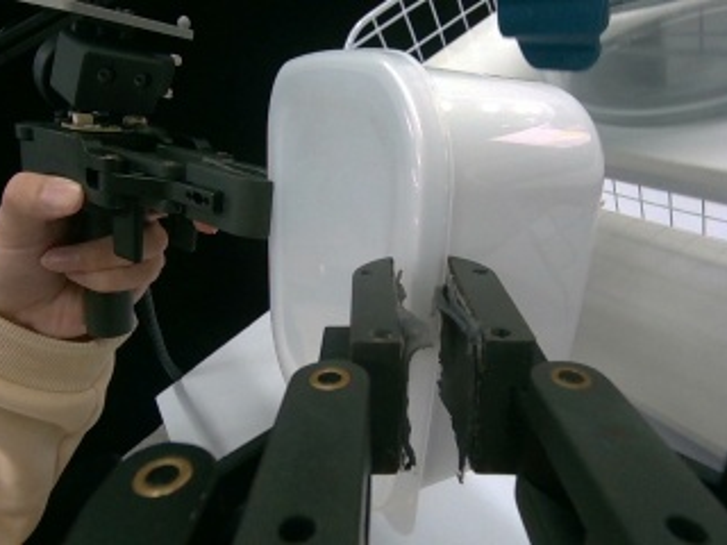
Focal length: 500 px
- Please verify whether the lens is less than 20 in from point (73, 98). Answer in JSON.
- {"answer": true}
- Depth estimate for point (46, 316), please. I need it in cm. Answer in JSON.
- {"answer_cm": 28.8}
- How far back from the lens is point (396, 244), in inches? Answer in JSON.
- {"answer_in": 4.6}
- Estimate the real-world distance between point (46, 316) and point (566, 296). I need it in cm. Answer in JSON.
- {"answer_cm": 28.0}
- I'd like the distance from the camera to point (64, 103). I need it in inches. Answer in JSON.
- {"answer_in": 9.6}
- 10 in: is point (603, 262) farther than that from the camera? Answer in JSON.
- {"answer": true}
